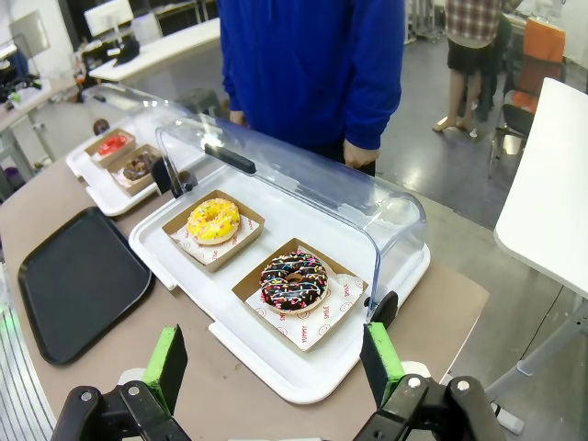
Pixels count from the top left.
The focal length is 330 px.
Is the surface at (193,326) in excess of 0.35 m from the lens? Yes.
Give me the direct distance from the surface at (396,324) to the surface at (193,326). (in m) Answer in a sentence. A string stretched from the surface at (396,324) to the surface at (193,326) would measure 0.288 m.
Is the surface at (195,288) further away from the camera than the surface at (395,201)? Yes.
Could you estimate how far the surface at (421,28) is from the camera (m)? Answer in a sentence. The surface at (421,28) appears at a camera distance of 3.970 m.
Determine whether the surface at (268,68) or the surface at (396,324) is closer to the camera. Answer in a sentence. Comparing how far the surface at (268,68) and the surface at (396,324) are from the camera, the nearer is the surface at (396,324).
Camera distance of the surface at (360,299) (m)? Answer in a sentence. The surface at (360,299) has a depth from the camera of 0.453 m.
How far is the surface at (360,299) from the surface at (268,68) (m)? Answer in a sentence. A straight line from the surface at (360,299) to the surface at (268,68) would be 0.517 m long.
